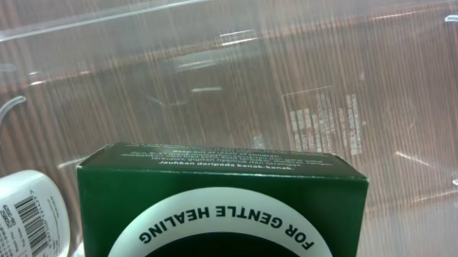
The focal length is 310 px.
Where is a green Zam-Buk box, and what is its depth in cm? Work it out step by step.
Pixel: (223, 226)
Edge pixels: (83, 234), (358, 234)
Span in pixels = 358 - 83 = 275 px
True span ≈ 6.3 cm
Depth = focal length · true span / span in pixels = 310 · 6.3 / 275 = 7.1 cm
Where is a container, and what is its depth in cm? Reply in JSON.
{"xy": [368, 73], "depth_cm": 17.8}
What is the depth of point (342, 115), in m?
0.180
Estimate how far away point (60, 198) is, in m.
0.167
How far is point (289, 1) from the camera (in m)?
0.167
